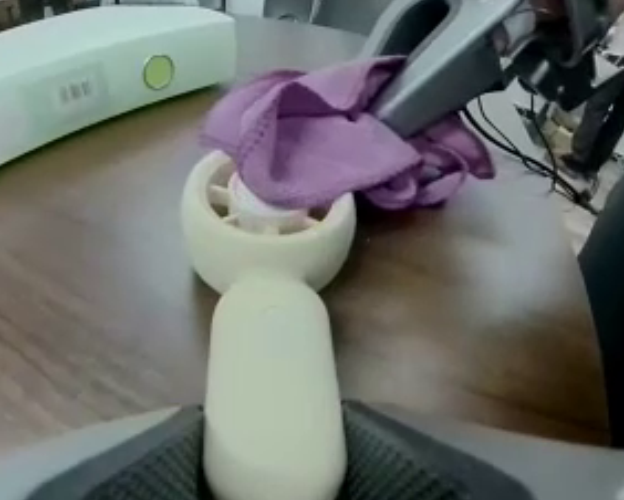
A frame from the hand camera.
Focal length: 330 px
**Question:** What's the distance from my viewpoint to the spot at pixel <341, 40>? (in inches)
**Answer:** 19.8 in, roughly.

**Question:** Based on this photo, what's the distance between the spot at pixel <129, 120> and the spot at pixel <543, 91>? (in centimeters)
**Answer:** Best guess: 29.3 cm.

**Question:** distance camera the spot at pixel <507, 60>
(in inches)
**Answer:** About 6.0 in from the camera.

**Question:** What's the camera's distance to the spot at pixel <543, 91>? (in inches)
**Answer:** Looks like 6.8 in.

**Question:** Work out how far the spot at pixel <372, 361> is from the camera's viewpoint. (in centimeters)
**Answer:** Roughly 13.1 cm.

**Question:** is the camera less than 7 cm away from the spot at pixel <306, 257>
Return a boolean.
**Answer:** False

